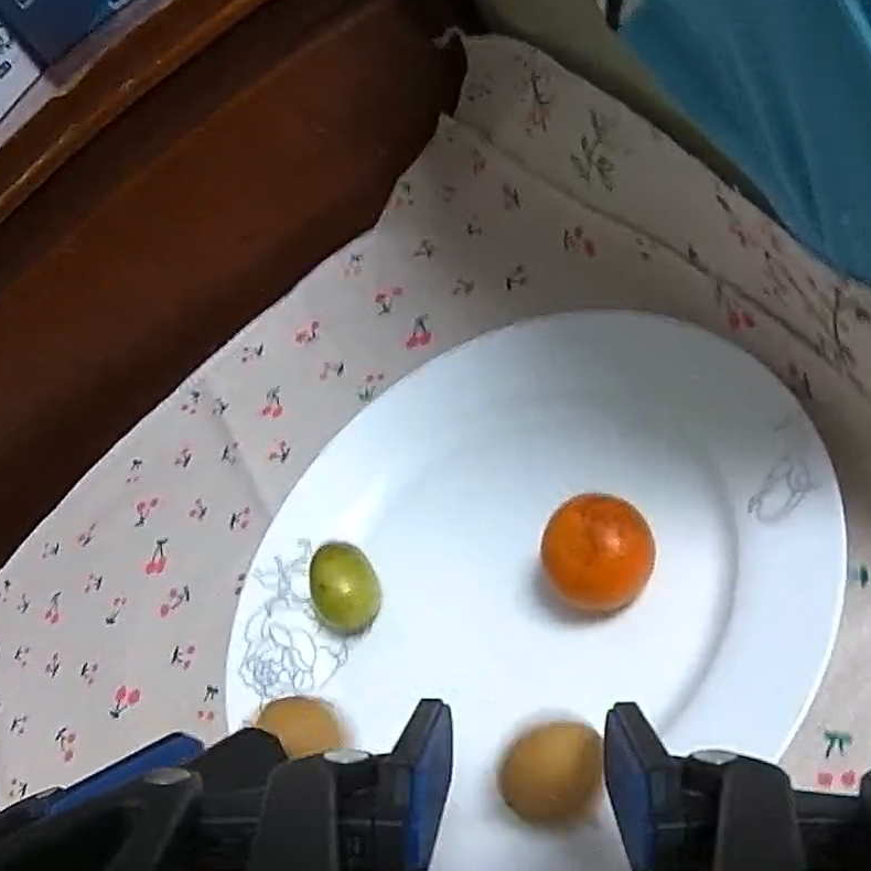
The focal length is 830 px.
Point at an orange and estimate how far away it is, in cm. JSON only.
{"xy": [597, 551], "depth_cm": 21.2}
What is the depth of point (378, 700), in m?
0.249
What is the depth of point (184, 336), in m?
0.415
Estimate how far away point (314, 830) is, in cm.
7.9
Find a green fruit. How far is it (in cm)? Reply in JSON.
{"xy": [343, 584], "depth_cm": 25.4}
